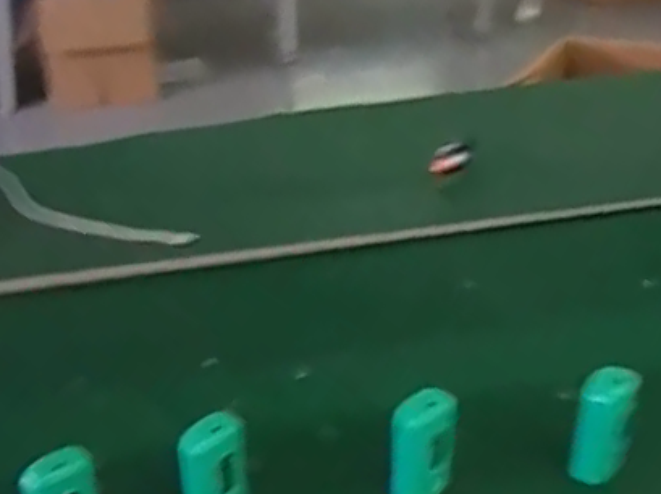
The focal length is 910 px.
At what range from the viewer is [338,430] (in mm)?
584

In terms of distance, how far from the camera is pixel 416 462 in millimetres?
525

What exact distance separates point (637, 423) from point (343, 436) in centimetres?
19.1

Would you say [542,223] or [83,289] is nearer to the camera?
[83,289]

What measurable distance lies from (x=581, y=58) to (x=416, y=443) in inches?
50.46

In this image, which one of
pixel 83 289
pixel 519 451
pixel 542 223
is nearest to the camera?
pixel 519 451

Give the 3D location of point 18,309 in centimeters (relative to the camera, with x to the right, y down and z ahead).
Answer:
(-25.6, 5.1, 72.4)

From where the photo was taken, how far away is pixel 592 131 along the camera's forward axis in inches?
39.20

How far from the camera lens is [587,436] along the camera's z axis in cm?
54.5

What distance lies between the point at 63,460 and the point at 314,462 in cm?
16.5

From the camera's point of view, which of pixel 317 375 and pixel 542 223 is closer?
pixel 317 375

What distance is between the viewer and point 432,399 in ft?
1.72

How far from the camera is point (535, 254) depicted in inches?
31.72

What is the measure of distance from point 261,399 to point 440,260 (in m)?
0.23

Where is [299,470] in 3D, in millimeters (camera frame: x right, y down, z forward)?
(-20, 140, 562)

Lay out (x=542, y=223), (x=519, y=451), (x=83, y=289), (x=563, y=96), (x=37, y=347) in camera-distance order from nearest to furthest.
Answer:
(x=519, y=451) → (x=37, y=347) → (x=83, y=289) → (x=542, y=223) → (x=563, y=96)

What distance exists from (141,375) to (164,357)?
2.8 cm

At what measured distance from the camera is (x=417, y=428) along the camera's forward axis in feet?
1.68

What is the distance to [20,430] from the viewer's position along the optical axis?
21.95 inches

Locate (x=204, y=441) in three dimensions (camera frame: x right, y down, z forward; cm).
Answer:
(-6.9, 10.7, 48.8)

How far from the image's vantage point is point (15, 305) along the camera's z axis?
0.73 metres

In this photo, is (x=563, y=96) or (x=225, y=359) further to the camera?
(x=563, y=96)

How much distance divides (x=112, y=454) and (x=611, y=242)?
48.2cm
